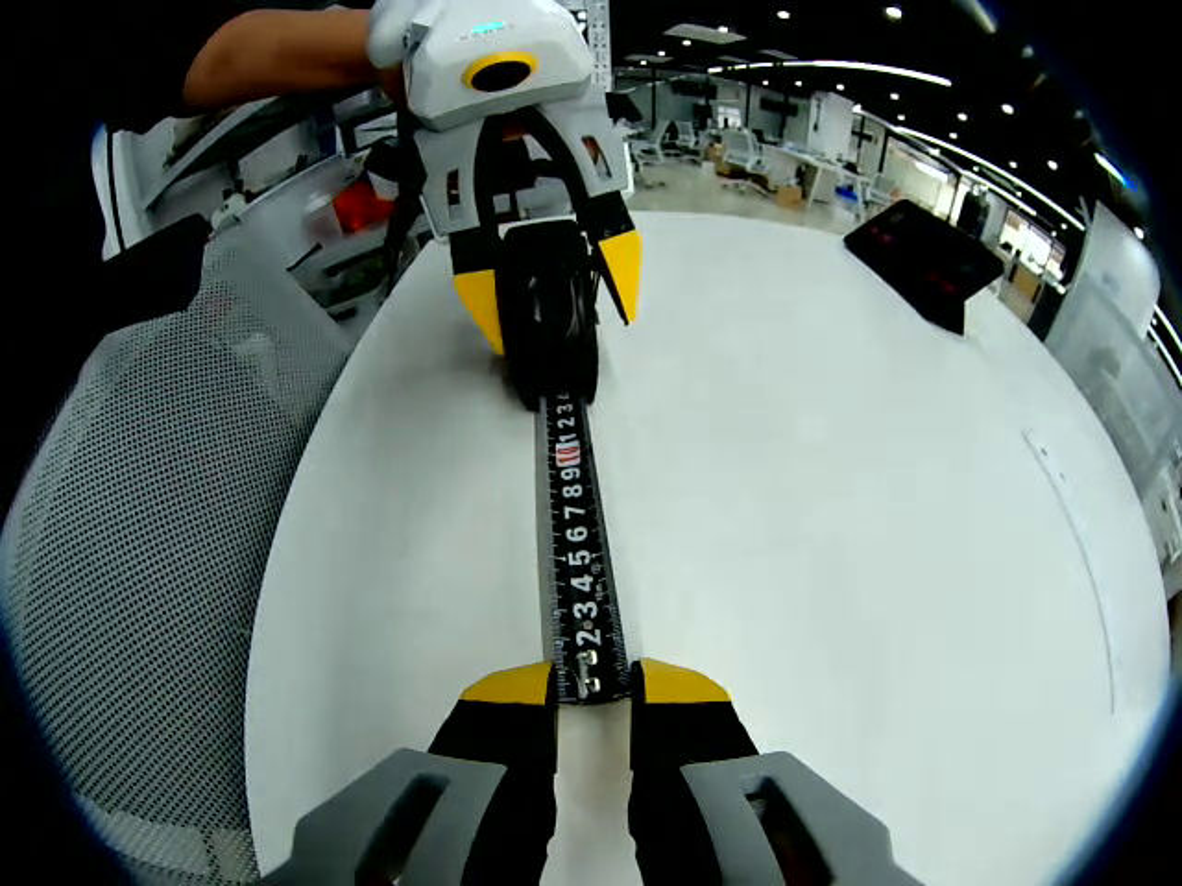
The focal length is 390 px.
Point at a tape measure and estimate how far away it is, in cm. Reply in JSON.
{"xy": [584, 632], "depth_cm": 12.2}
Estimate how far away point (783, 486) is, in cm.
17.1
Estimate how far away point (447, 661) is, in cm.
12.8
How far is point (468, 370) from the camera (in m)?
0.235
